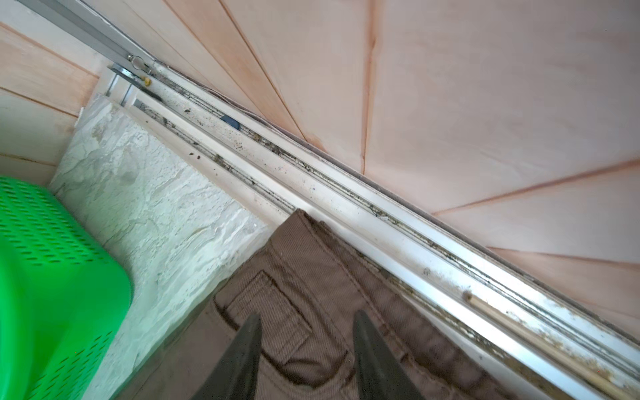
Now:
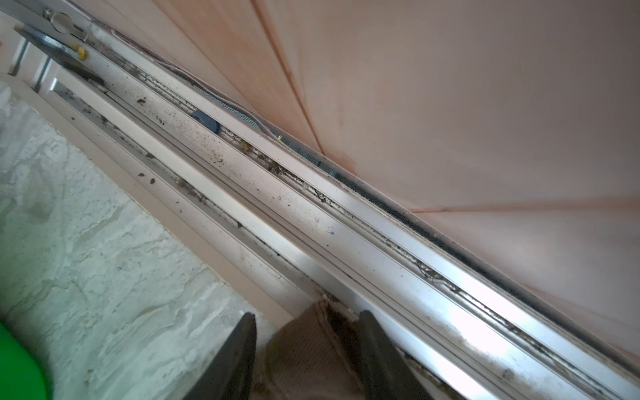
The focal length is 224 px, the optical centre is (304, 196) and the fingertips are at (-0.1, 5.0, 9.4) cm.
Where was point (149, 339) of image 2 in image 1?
[198, 248]
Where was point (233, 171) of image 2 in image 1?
[249, 153]
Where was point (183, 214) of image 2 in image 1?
[218, 176]
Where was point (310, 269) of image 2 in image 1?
[300, 206]
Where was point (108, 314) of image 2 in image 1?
[172, 236]
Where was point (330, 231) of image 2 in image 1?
[312, 187]
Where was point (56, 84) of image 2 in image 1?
[135, 101]
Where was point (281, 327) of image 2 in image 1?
[279, 225]
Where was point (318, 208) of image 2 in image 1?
[305, 174]
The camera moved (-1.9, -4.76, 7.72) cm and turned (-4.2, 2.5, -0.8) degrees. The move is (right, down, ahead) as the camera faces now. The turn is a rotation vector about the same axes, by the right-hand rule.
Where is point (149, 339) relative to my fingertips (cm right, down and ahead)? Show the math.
Match in image 1: (198, 248)
Lens distortion: small
With the camera's turn undone = (198, 248) rotated by (4.2, -2.5, 0.8) degrees = (187, 230)
Disparity in y = 230 - 339 = -109 px
Pixels from centre = 230 - 196 = 34 px
Depth = (focal length × move down - pixels from centre × move ahead) / disparity = (224 × (-4.76) - 34 × 7.72) / (-109) = (-1066.24 - 262.48) / (-109) = -1328.72 / (-109) = 12.2 cm
Right of the camera ≈ -8.4 cm
Down from the camera ≈ 7.3 cm
From the fingertips = (right, down, depth) - fingertips = (-8.4, 7.3, 12.2) - (-0.1, 5.0, 9.4) = (-8.3, 2.3, 2.8) cm
Would the fingertips close on that exact spot? no
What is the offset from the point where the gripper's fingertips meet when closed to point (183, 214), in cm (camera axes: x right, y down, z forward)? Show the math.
Match in image 1: (218, 176)
Lens distortion: small
With the camera's turn undone = (218, 176) rotated by (4.2, -2.5, 0.8) degrees = (206, 157)
Disparity in y = 157 - 214 = -57 px
Pixels from centre = 157 - 196 = -39 px
Depth = (focal length × move down - pixels from centre × move ahead) / disparity = (224 × (-4.76) - (-39) × 7.72) / (-57) = (-1066.24 - (-301.08)) / (-57) = -765.16 / (-57) = 13.4 cm
Right of the camera = (x - centre x) × depth / focal length = (183 - 304) × 13.4 / 224 = -7.2 cm
Down from the camera = (y - centre y) × depth / focal length = (214 - 196) × 13.4 / 224 = 1.1 cm
From the fingertips = (right, down, depth) - fingertips = (-7.2, 1.1, 13.4) - (-0.1, 5.0, 9.4) = (-7.1, -3.9, 4.0) cm
Would the fingertips close on that exact spot? no
